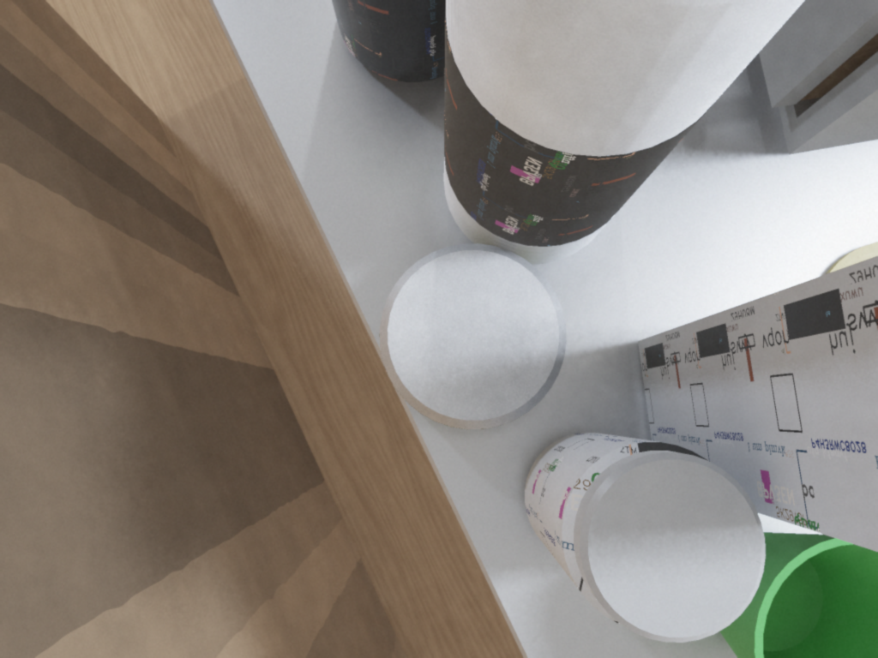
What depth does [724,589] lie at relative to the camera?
0.215m

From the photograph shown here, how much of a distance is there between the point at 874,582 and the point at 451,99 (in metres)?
0.263

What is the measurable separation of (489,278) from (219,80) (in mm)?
1027

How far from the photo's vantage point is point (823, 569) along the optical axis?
0.334m

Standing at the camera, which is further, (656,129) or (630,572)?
(630,572)

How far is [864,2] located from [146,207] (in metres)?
0.771

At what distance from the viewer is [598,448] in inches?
10.18

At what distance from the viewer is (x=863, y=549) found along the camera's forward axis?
0.285m

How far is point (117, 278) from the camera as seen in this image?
2.126ft

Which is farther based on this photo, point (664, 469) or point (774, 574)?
point (774, 574)

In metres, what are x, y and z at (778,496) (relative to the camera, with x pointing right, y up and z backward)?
(0.105, -0.052, -0.221)

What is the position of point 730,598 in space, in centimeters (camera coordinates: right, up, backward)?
(8.7, -8.0, -21.5)

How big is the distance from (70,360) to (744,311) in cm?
43.0

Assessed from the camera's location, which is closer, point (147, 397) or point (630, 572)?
point (630, 572)

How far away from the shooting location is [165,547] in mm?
492

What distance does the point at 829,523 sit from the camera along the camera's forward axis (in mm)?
193

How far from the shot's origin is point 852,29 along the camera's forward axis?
0.284m

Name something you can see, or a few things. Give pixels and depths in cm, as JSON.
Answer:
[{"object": "jar", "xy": [648, 533], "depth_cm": 21.7}]
